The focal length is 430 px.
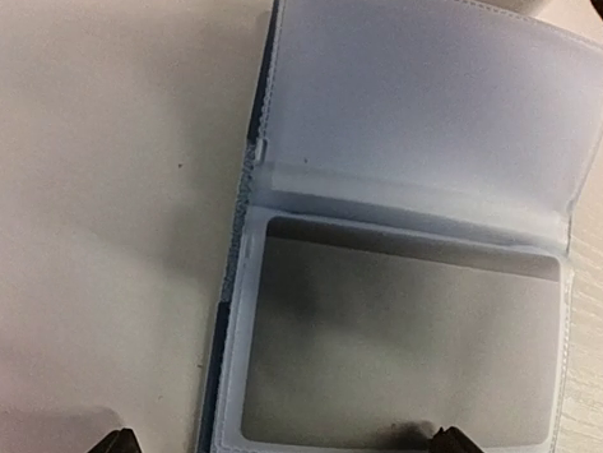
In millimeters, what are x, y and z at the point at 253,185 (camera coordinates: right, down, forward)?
(-13, -11, 112)

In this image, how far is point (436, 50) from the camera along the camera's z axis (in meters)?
0.10

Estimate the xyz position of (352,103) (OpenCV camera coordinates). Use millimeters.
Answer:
(13, -30, 105)

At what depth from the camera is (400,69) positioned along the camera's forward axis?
100 mm

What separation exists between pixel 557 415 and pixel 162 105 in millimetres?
152

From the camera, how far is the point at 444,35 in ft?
0.31

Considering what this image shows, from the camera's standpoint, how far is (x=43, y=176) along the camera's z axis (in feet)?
0.38

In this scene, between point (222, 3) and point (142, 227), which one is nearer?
point (142, 227)

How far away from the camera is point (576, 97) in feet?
0.33

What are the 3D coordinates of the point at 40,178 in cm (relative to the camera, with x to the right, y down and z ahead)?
(-7.9, -1.5, 11.5)

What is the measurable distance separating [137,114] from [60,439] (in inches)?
3.82

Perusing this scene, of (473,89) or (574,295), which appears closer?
(473,89)

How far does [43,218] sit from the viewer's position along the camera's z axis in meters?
0.11

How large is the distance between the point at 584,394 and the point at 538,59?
10.2 centimetres

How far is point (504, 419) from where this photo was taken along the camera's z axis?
0.10m

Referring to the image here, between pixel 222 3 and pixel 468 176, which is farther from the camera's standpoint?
pixel 222 3

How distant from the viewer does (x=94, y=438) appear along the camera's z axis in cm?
9.7

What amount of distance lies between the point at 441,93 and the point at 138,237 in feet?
0.29

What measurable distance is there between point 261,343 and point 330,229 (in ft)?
0.11

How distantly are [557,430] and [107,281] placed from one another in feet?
0.46

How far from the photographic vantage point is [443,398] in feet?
0.33
